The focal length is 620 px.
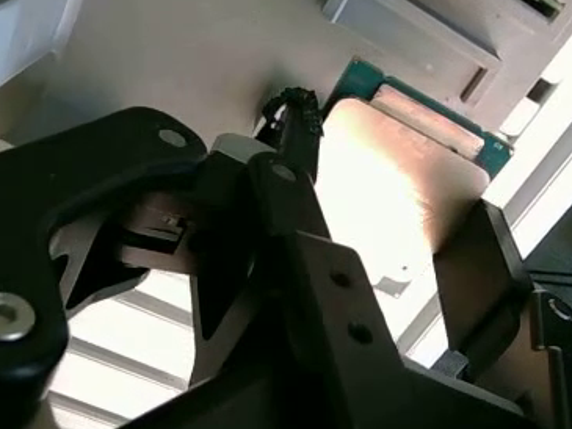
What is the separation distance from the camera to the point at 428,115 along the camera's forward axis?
14.0 centimetres

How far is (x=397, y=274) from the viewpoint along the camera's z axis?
0.533 ft

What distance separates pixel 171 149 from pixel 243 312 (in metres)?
0.03

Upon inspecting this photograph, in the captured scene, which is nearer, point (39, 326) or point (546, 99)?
point (39, 326)

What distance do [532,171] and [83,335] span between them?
20.7cm

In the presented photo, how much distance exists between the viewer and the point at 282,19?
0.661ft

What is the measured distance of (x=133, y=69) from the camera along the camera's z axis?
0.704 feet

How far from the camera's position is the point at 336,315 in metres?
0.08

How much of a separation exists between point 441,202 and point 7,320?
0.11 meters

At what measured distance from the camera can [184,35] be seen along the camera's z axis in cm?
20.7

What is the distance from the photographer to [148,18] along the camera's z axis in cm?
20.5

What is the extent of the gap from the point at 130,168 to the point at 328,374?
4.7 cm

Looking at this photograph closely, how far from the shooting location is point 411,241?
15.6 centimetres

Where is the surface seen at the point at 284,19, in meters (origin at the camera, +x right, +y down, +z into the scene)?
(0.000, -0.063, 0.201)

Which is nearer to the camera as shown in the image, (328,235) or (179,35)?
(328,235)

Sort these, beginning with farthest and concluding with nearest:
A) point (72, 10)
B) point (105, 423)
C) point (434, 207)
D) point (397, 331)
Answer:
point (105, 423) > point (397, 331) > point (72, 10) > point (434, 207)

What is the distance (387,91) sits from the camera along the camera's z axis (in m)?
0.14

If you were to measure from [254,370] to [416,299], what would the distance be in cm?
19.6

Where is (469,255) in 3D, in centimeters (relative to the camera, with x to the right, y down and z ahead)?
(4.4, 1.0, 14.5)

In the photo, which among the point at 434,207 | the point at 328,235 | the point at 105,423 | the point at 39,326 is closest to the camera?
the point at 39,326

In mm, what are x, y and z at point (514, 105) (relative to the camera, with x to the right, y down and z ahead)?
(80, -38, 209)

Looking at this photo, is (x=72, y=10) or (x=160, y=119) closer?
(x=160, y=119)

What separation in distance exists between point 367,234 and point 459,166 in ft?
0.09
